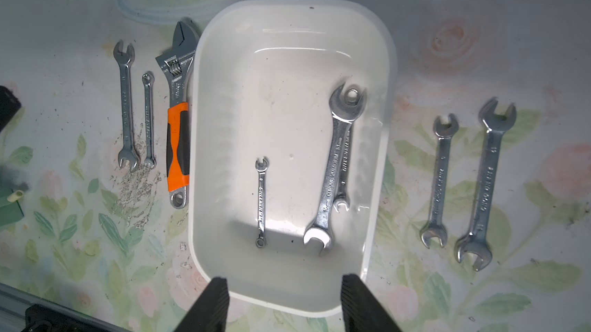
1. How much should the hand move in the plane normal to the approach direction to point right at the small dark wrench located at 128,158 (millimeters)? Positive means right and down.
(-200, +62)
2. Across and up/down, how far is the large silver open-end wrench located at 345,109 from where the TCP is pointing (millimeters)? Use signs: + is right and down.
(+70, -14)
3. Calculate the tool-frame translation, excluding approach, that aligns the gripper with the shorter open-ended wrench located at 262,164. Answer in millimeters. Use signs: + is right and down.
(-17, +46)
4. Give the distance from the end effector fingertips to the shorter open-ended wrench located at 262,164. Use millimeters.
176
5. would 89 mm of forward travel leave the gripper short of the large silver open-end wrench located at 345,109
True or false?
True
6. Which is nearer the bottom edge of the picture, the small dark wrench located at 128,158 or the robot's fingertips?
The robot's fingertips
